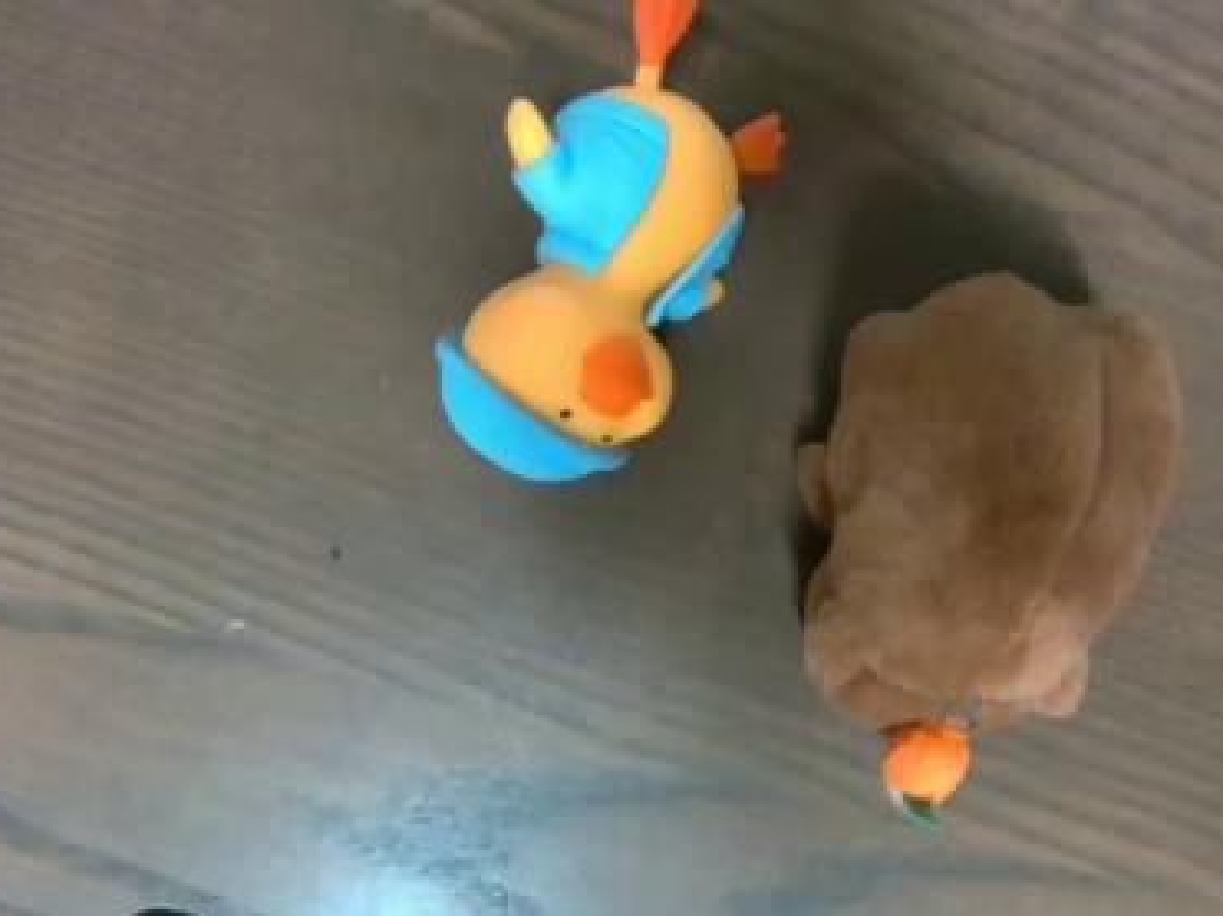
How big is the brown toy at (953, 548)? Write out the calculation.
Actual size ≈ 10.8 cm
Edges: (876, 730), (1059, 303)
Apparent size = sqrt((1059 - 876)^2 + (730 - 303)^2) = 465 px
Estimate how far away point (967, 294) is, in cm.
24.5
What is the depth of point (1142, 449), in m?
0.224
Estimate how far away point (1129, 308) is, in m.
0.317
